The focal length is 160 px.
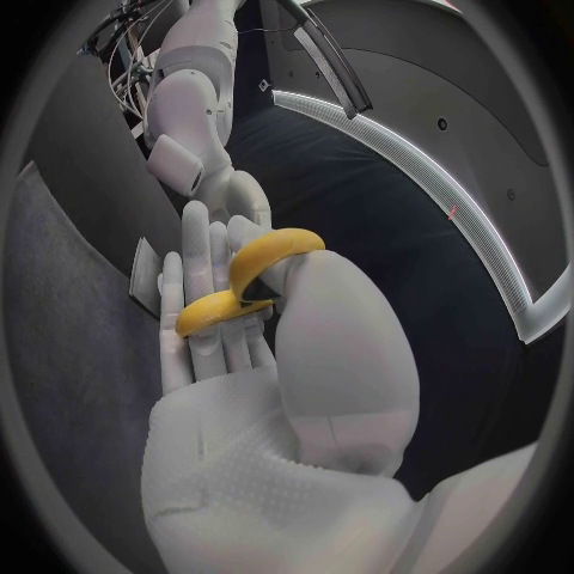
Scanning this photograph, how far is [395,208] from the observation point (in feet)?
2.951

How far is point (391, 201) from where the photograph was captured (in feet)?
3.026

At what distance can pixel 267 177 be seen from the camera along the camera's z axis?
1.141 metres

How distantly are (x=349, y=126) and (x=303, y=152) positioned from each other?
1.868ft

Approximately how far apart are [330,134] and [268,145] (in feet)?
2.079

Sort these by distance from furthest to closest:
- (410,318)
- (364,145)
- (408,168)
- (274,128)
(274,128), (364,145), (408,168), (410,318)

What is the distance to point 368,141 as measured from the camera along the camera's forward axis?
1126mm

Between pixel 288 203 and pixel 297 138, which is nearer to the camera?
pixel 288 203

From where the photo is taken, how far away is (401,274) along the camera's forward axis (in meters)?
0.755

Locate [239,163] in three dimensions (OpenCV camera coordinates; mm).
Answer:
(-386, -900, 1281)

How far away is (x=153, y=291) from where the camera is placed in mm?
237

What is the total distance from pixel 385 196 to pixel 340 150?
56.6 centimetres

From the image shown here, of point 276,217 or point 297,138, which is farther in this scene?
point 297,138

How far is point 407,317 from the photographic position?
0.681 m

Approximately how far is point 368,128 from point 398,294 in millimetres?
1219

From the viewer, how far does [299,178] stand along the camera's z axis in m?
1.090

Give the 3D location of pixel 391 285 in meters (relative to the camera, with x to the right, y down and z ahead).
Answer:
(0.586, -0.004, 0.747)

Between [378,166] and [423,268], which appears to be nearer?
[423,268]

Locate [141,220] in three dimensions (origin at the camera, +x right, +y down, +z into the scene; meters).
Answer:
(-0.315, -0.118, 0.268)

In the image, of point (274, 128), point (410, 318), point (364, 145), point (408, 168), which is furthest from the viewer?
point (274, 128)

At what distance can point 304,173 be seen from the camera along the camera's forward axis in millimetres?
1107

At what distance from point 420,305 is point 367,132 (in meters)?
1.266

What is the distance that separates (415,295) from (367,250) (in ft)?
1.125
